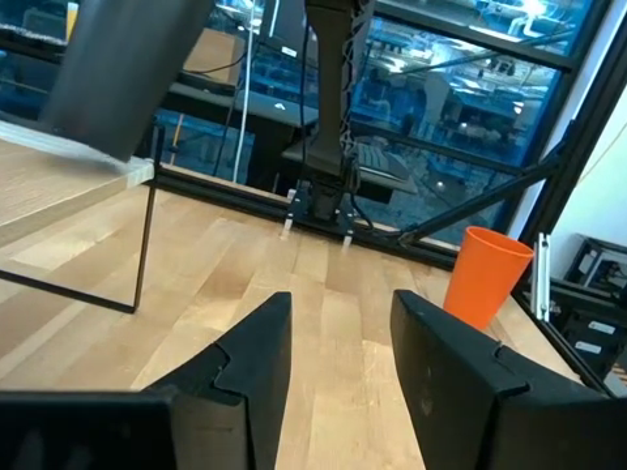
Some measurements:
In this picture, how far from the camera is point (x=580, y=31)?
Roughly 351.4 centimeters.
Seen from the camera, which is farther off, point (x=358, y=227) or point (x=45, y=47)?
Point (x=45, y=47).
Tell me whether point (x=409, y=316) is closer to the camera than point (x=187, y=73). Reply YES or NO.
YES.
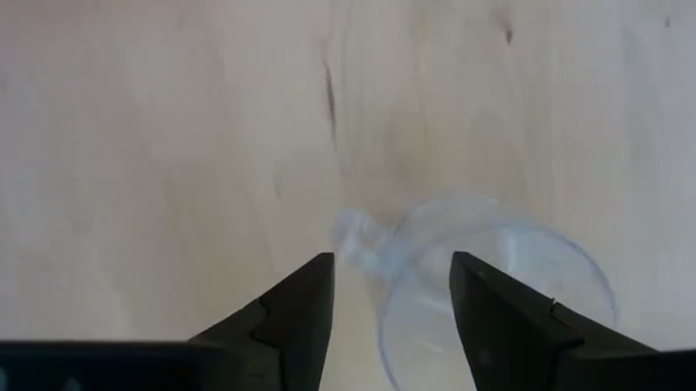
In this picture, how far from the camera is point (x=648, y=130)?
Roughly 18.6 centimeters.
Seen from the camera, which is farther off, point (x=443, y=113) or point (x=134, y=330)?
Point (x=134, y=330).
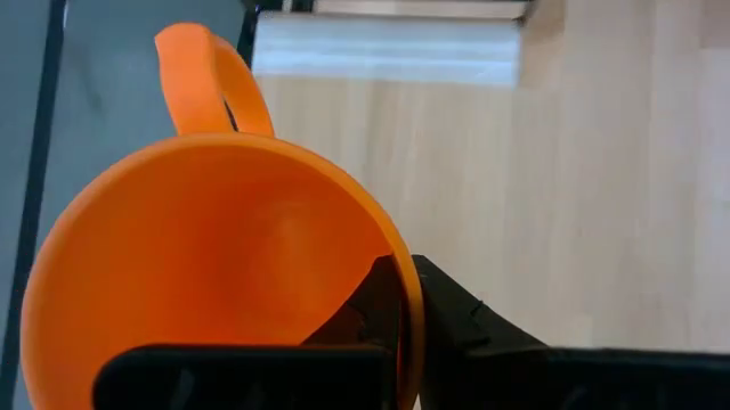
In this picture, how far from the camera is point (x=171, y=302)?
Roughly 12.5 centimeters.
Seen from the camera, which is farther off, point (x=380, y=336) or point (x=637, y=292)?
Point (x=637, y=292).
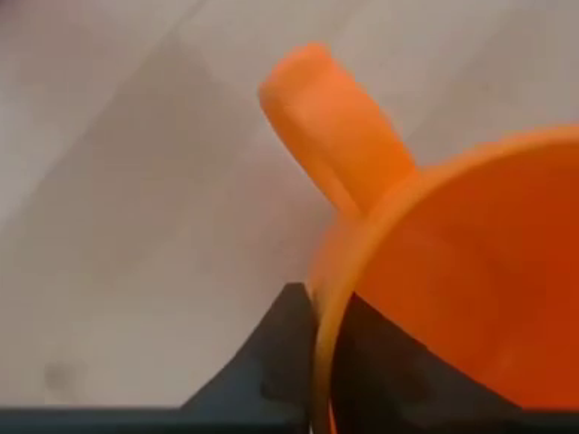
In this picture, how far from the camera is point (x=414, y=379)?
Roughly 6.5 centimeters.
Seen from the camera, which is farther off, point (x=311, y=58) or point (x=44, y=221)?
Point (x=44, y=221).
